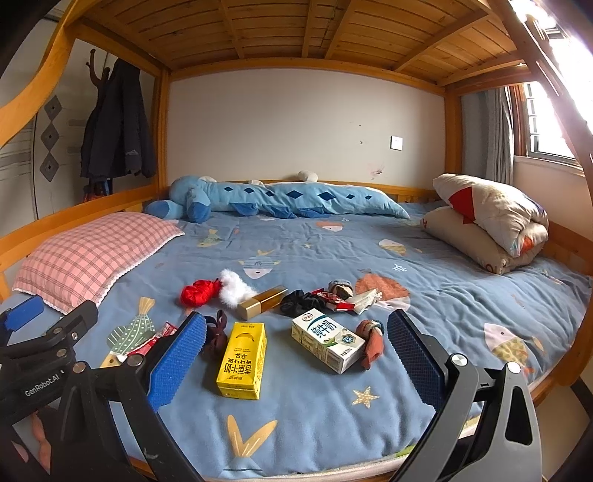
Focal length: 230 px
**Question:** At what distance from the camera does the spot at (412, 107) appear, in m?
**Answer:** around 1.217 m

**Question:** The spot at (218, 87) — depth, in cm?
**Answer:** around 113.1 cm

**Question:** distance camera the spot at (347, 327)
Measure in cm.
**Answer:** around 38.7 cm

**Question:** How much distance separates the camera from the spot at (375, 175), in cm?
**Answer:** around 139.1 cm

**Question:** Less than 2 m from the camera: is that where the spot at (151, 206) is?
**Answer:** yes

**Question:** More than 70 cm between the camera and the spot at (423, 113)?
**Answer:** yes

